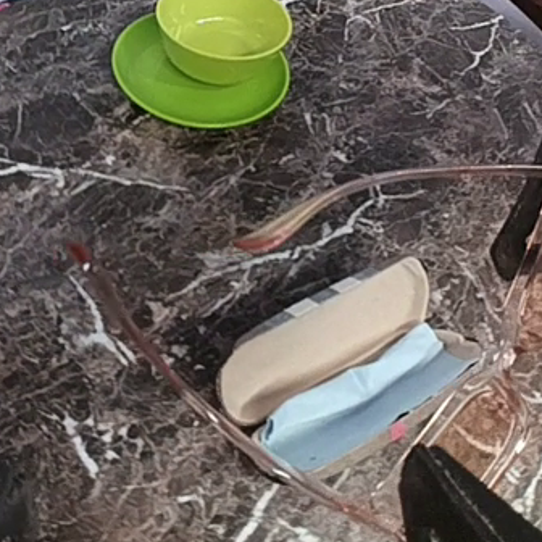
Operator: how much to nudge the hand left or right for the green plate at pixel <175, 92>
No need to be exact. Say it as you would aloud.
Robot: left by three centimetres
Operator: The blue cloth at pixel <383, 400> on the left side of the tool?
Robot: no
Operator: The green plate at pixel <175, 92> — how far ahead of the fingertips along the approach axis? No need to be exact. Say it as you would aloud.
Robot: thirty-eight centimetres
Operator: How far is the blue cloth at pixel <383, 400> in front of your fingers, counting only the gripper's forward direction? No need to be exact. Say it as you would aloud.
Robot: seventeen centimetres
